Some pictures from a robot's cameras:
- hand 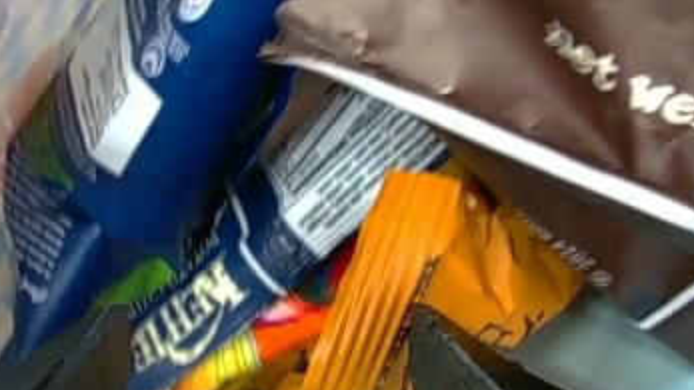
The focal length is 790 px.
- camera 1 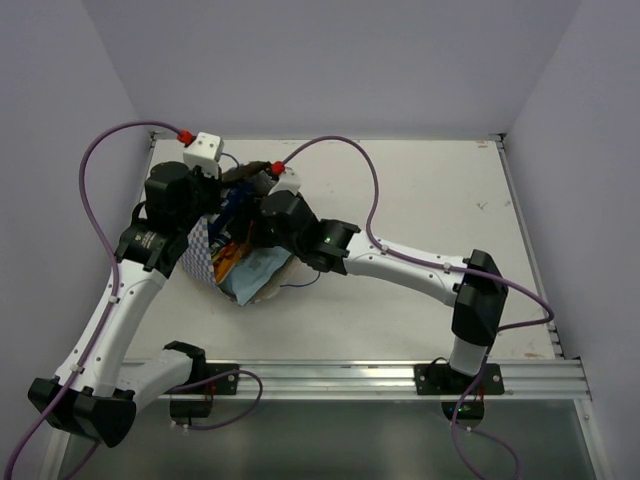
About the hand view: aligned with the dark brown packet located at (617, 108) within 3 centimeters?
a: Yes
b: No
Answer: b
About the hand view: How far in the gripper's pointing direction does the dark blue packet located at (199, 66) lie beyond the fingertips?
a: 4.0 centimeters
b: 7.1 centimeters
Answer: a
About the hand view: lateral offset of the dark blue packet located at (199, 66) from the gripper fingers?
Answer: left by 1.3 centimeters
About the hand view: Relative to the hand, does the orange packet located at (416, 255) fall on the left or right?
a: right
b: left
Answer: a
